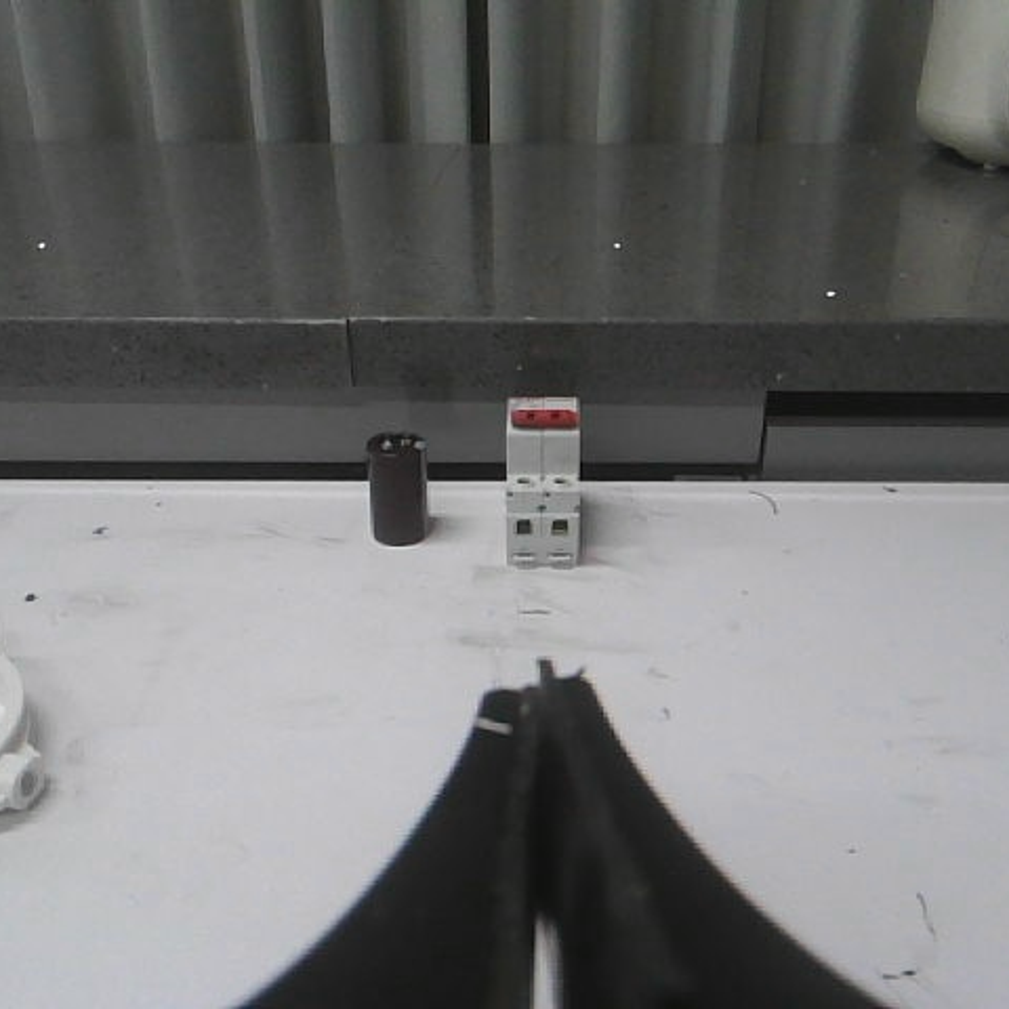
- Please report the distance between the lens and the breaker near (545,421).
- It's 49.3 cm away.
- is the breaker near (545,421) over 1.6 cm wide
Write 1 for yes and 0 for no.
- 1
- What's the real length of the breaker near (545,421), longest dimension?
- My estimate is 8.1 cm.
